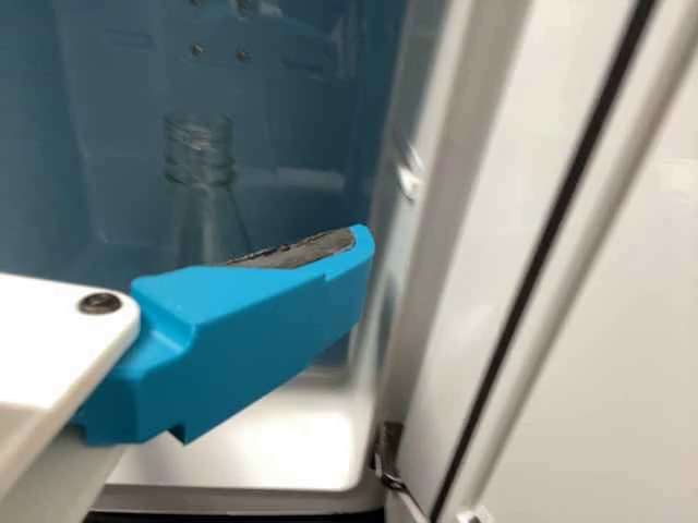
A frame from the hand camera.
sensor-to-surface at (x=461, y=128) distance (millimeters) = 154
proximity winner the surface at (x=597, y=319) vs the surface at (x=429, y=410) = surface at (x=597, y=319)
greater camera distance (the surface at (x=584, y=151), the surface at (x=446, y=355)) = surface at (x=446, y=355)
the surface at (x=557, y=92) z distance from camera (millimeters) = 125
